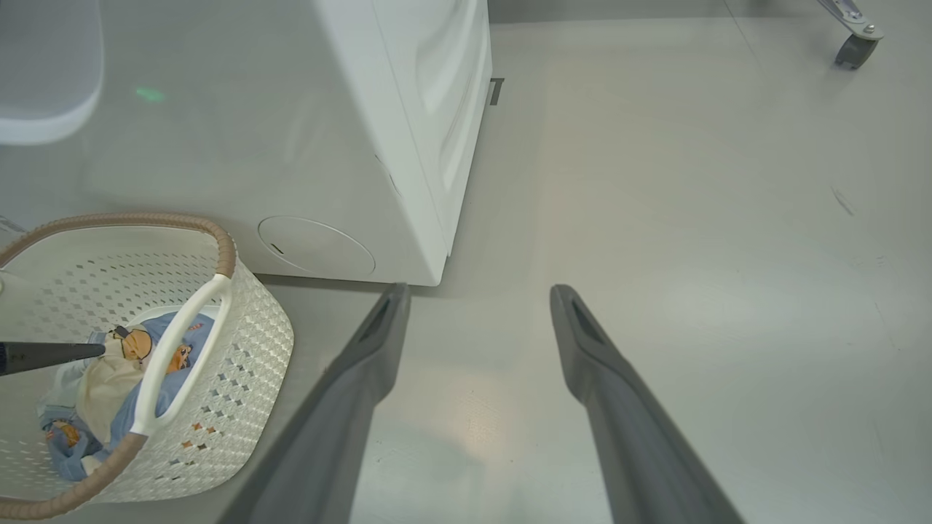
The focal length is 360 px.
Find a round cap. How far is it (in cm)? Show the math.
Position in the image: (316, 247)
Opposite edges: (258, 234), (375, 266)
Span in pixels = sqrt((375 - 258)^2 + (266 - 234)^2) = 121 px
Actual span ≈ 10.8 cm
Depth = focal length * actual span / span in pixels = 360 * 10.8 / 121 = 32.1 cm
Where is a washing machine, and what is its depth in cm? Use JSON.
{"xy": [378, 145], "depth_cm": 22.0}
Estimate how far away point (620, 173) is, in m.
0.455
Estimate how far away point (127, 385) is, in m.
0.329
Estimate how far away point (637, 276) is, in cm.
37.0
